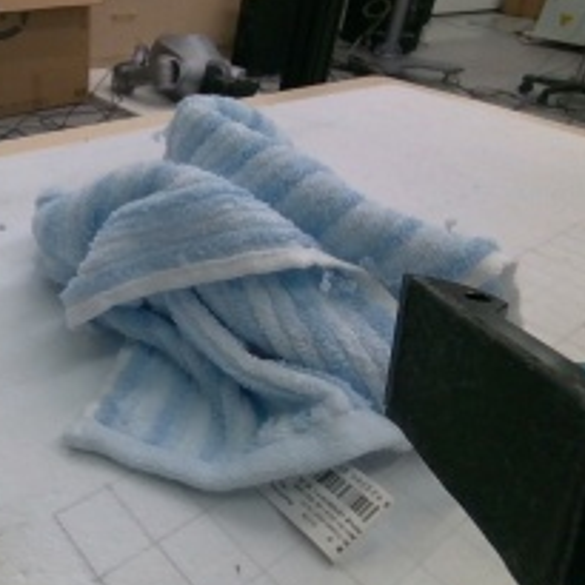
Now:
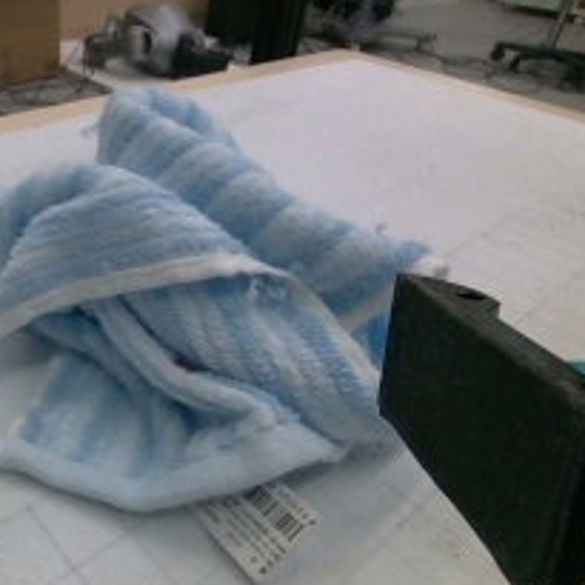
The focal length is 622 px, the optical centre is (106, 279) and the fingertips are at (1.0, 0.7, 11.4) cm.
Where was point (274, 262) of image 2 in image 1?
[344, 257]
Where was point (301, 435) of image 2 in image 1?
[374, 420]
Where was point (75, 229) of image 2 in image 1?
[154, 223]
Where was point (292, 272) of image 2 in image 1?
[362, 266]
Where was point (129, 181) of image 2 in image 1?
[205, 178]
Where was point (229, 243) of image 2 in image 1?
[302, 238]
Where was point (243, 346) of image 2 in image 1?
[317, 335]
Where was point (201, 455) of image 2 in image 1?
[275, 438]
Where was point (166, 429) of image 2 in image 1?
[237, 416]
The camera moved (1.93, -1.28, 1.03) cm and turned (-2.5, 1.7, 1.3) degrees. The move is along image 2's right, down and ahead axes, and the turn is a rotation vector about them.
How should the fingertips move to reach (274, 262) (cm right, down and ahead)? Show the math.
Match in image 1: (344, 257)
Lens distortion: small
Without the rotation = (344, 257) rotated by (2.5, -1.7, -1.3) degrees = (323, 225)
Disparity in x = 323 - 274 = 49 px
Pixels from centre = 323 - 106 = 217 px
Depth = (focal length × move right - pixels from centre × move ahead) / disparity = (622 × 1.93 - 217 × 1.03) / 49 = (1200.46 - 223.51) / 49 = 976.95 / 49 = 19.9 cm
Right of the camera = (x - centre x) × depth / focal length = (274 - 106) × 19.9 / 622 = 5.4 cm
Down from the camera = (y - centre y) × depth / focal length = (262 - 279) × 19.9 / 622 = -0.5 cm
Offset = (right, down, depth) - fingertips = (5.4, -0.5, 19.9) - (1.0, 0.7, 11.4) = (4.4, -1.2, 8.5) cm
Between the fingers? no
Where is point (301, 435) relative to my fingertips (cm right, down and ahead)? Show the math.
Match in image 1: (374, 420)
Lens distortion: small
Without the rotation = (374, 420) rotated by (2.5, -1.7, -1.3) degrees = (353, 384)
Disparity in x = 353 - 301 = 52 px
Pixels from centre = 353 - 106 = 247 px
Depth = (focal length × move right - pixels from centre × move ahead) / disparity = (622 × 1.93 - 247 × 1.03) / 52 = (1200.46 - 254.41) / 52 = 946.05 / 52 = 18.2 cm
Right of the camera = (x - centre x) × depth / focal length = (301 - 106) × 18.2 / 622 = 5.7 cm
Down from the camera = (y - centre y) × depth / focal length = (435 - 279) × 18.2 / 622 = 4.6 cm
Offset = (right, down, depth) - fingertips = (5.7, 4.6, 18.2) - (1.0, 0.7, 11.4) = (4.7, 3.9, 6.8) cm
Between the fingers? no
